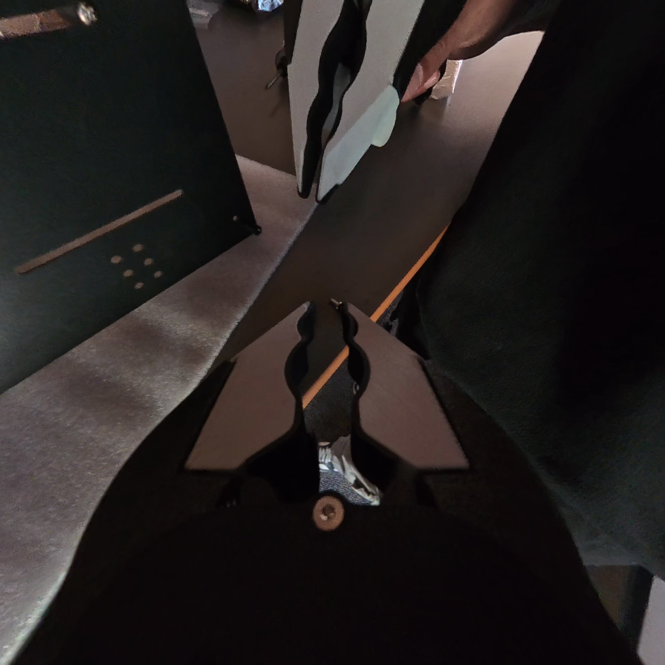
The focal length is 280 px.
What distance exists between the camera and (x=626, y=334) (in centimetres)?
12.6

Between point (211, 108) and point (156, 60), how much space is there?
23mm

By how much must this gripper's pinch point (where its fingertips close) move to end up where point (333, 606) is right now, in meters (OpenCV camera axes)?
(0.000, 0.055, -0.112)

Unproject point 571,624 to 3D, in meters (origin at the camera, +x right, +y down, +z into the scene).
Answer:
(0.034, 0.041, 0.040)

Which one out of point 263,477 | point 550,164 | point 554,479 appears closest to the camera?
point 263,477

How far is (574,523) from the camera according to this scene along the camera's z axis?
18.4 centimetres

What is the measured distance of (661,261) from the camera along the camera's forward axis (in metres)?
0.11

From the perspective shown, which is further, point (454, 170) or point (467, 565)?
point (454, 170)

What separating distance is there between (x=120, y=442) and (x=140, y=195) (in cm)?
10.5

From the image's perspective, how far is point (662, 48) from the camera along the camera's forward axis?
103 millimetres

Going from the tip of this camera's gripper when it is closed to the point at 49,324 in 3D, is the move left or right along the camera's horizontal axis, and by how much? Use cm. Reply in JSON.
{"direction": "left", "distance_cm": 11.8}

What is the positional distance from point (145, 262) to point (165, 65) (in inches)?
3.02

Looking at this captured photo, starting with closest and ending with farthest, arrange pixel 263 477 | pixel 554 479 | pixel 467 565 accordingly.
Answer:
pixel 467 565
pixel 263 477
pixel 554 479

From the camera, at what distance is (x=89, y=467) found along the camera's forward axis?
0.11m

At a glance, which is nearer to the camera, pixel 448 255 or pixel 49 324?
pixel 49 324

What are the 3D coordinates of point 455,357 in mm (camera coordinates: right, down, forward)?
(85, 18, 193)

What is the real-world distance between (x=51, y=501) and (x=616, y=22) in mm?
294

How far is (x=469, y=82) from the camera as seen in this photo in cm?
26.3

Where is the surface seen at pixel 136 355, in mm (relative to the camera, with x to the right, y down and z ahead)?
(-94, 11, 134)

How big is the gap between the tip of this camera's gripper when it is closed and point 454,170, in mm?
154

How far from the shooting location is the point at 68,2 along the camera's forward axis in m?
0.08

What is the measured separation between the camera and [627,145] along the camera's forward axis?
12.0cm

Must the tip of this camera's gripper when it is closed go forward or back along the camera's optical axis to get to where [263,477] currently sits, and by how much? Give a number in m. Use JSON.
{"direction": "back", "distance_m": 0.087}

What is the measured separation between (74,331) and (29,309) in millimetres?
18

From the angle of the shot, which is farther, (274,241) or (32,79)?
(274,241)

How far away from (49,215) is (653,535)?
29.8 centimetres

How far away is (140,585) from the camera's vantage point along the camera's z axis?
43mm
